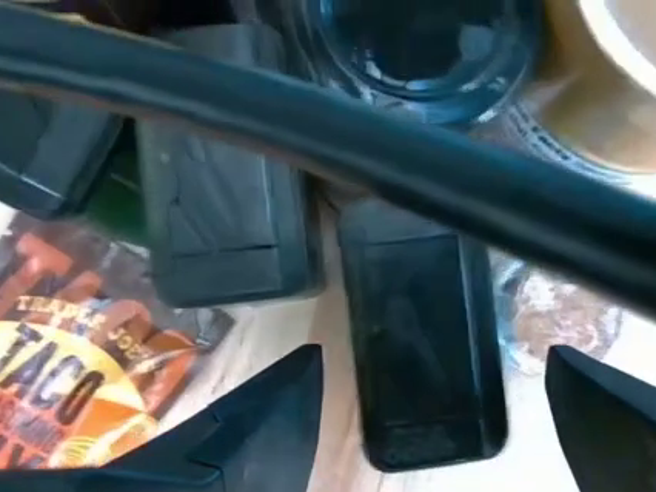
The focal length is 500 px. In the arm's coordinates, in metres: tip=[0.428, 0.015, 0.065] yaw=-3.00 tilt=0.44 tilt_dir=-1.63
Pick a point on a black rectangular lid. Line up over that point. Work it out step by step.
Black rectangular lid: at (419, 347)
Spot straight below the gripper: (438, 364)
Offset right in the picture ≈ -0.005 m
Offset up in the picture ≈ 0.005 m
Picture right, in the arm's axes = (cos(yaw), sin(yaw)) = (cos(-3.00), sin(-3.00)) = (-0.990, -0.141)
Picture up, in the arm's axes = (-sin(yaw), cos(yaw)) = (0.141, -0.990)
Move = offset right · picture right + offset up · picture up = -0.005 · (-0.990, -0.141) + 0.005 · (0.141, -0.990) = (0.006, -0.004) m
New position = tip + move = (0.428, 0.015) + (0.006, -0.004) = (0.434, 0.011) m
Length of the move = √(0.006² + (-0.004)²) = 0.007 m
Lined up to begin with (within 0.02 m)? 0.007 < 0.02, so yes
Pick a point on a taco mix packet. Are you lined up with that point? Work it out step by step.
Taco mix packet: at (36, 370)
Spot straight below the gripper: (438, 364)
Offset right in the picture ≈ -0.122 m
Offset up in the picture ≈ -0.007 m
Picture right, in the arm's axes = (cos(yaw), sin(yaw)) = (cos(-3.00), sin(-3.00)) = (-0.990, -0.141)
Picture up, in the arm's axes = (-sin(yaw), cos(yaw)) = (0.141, -0.990)
Move = offset right · picture right + offset up · picture up = -0.122 · (-0.990, -0.141) + (-0.007) · (0.141, -0.990) = (0.120, 0.024) m
New position = tip + move = (0.428, 0.015) + (0.120, 0.024) = (0.548, 0.039) m
Length of the move = √(0.120² + 0.024²) = 0.122 m
Lined up (within 0.02 m)? 0.122 ≥ 0.02, so no
